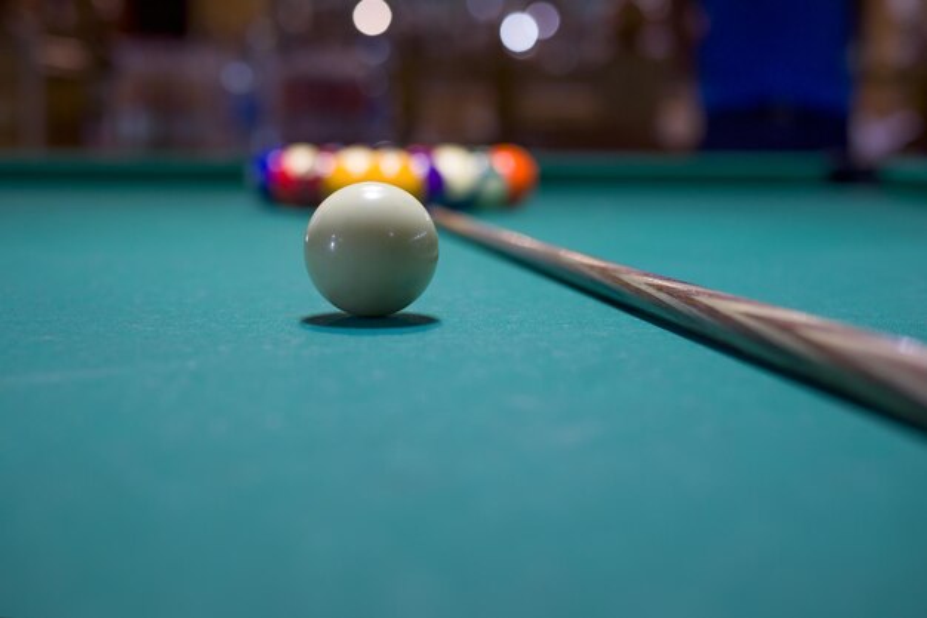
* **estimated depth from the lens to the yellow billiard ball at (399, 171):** 1.28 metres.
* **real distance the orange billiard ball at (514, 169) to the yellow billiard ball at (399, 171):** 0.17 metres.
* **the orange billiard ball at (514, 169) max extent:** 0.05 metres.
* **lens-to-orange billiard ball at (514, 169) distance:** 1.42 metres.
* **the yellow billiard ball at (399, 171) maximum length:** 0.05 metres.
